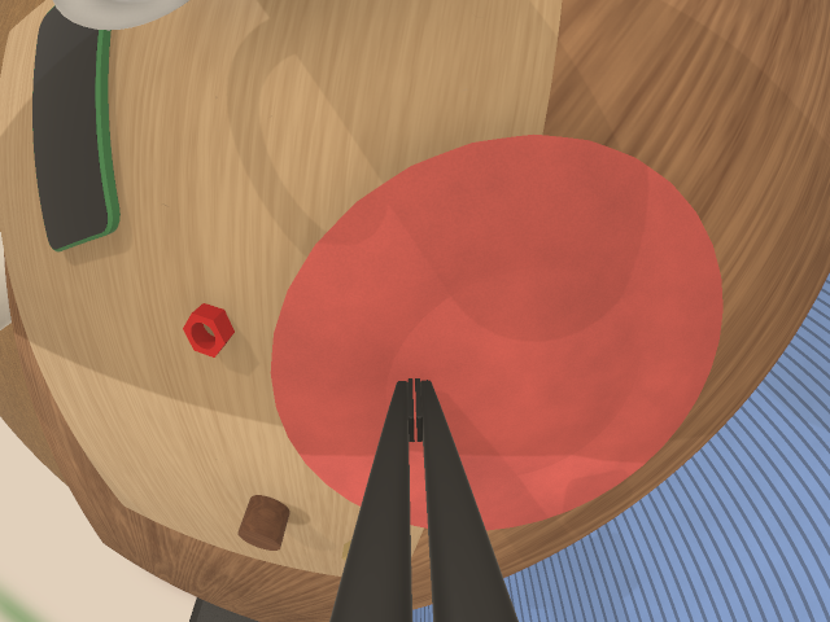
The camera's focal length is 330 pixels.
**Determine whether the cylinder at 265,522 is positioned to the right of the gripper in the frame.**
No

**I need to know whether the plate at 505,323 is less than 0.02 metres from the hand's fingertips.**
No

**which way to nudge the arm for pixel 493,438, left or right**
Right

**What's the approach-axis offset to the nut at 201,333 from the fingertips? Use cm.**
About 1 centimetre

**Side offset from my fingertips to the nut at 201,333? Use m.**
Left: 0.09 metres

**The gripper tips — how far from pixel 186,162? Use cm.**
About 13 centimetres

